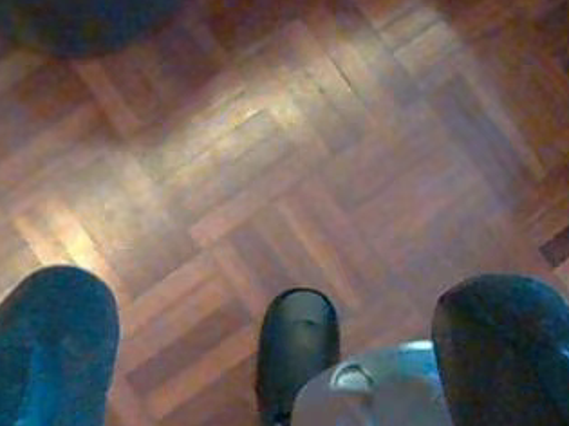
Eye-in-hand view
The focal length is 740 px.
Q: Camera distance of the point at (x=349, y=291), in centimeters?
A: 65.9 cm
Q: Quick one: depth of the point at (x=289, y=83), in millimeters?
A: 678 mm
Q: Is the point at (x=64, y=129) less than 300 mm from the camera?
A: no
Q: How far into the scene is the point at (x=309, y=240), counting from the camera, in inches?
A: 26.0 in
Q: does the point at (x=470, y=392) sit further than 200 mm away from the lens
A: no
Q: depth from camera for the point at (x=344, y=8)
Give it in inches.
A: 27.3 in
